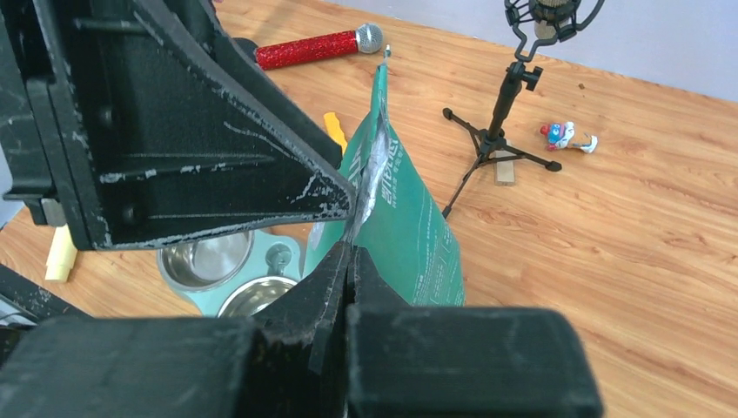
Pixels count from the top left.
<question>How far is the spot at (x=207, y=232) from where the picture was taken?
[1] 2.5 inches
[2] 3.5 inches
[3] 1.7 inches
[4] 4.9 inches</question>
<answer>[4] 4.9 inches</answer>
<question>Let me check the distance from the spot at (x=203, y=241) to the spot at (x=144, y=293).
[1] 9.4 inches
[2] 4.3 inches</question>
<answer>[2] 4.3 inches</answer>
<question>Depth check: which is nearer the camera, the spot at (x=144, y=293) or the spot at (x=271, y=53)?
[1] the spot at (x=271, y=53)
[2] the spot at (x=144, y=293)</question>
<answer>[2] the spot at (x=144, y=293)</answer>
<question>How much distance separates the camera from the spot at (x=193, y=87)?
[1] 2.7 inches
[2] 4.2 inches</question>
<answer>[2] 4.2 inches</answer>
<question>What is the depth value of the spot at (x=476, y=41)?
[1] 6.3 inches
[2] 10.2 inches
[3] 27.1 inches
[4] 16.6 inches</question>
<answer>[3] 27.1 inches</answer>
